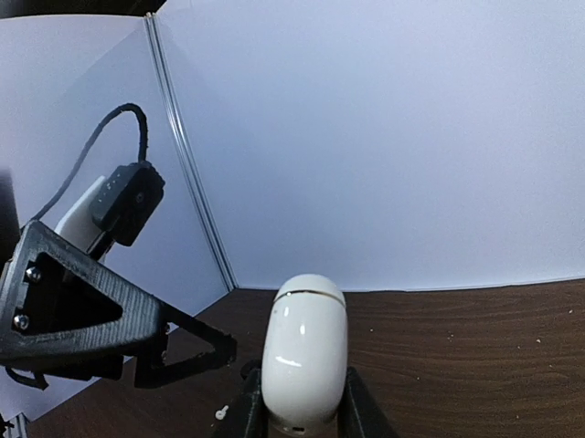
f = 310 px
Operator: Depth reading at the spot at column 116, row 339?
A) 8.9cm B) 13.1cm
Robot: A)
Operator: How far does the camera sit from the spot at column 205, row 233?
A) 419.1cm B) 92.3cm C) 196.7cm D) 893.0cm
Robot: B)
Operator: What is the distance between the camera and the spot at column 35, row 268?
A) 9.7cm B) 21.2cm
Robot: A)
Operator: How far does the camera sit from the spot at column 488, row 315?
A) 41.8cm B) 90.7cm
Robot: A)
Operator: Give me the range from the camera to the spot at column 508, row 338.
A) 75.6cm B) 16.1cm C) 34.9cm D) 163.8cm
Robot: C)
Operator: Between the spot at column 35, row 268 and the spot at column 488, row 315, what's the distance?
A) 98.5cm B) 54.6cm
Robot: B)
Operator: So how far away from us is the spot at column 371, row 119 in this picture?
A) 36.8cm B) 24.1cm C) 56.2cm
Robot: C)
